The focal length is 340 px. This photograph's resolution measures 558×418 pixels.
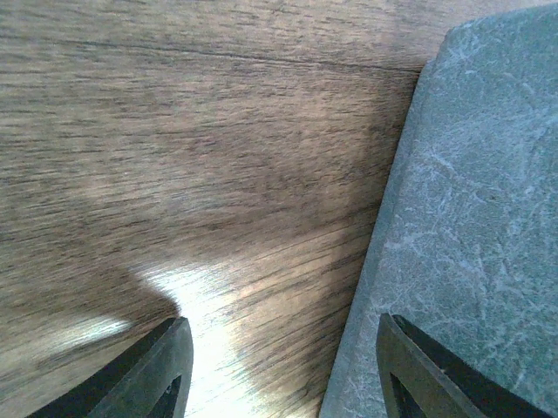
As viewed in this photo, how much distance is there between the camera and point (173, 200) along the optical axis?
8.6 centimetres

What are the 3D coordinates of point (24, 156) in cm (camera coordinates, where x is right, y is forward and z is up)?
(-5.1, 6.6, 1.1)

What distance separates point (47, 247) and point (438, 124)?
101mm

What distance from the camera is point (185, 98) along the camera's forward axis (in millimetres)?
81

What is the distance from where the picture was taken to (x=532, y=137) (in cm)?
7.8

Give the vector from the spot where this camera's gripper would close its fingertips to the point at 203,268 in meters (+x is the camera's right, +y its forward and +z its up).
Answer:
(-0.023, 0.001, 0.019)

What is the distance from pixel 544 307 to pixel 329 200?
0.06 metres

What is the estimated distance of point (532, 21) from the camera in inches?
3.07

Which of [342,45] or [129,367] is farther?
[342,45]

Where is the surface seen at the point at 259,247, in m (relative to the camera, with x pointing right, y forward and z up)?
(-0.007, 0.105, -0.011)

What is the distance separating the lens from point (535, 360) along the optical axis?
75mm

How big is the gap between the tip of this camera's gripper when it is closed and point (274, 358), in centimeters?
3.2

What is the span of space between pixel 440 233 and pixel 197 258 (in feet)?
0.22

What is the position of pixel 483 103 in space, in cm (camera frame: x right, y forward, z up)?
(5.1, 8.5, 2.7)

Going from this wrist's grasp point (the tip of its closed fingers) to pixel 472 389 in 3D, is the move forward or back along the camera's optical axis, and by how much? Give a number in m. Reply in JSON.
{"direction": "back", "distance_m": 0.040}

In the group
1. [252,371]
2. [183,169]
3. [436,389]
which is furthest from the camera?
[252,371]

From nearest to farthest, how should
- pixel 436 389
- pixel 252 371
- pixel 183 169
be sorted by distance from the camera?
pixel 436 389, pixel 183 169, pixel 252 371

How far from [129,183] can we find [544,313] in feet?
0.33

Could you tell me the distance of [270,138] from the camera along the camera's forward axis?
0.10 meters

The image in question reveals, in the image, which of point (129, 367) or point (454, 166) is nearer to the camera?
point (129, 367)

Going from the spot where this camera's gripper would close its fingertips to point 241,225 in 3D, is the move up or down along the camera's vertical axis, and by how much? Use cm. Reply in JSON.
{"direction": "up", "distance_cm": 3.1}

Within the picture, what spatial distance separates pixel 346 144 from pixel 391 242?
0.04 meters

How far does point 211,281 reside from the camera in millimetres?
98

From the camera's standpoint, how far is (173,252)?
0.09 meters

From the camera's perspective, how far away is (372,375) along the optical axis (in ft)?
0.35

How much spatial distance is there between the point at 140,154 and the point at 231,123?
2.4 centimetres

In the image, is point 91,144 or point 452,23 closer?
point 91,144
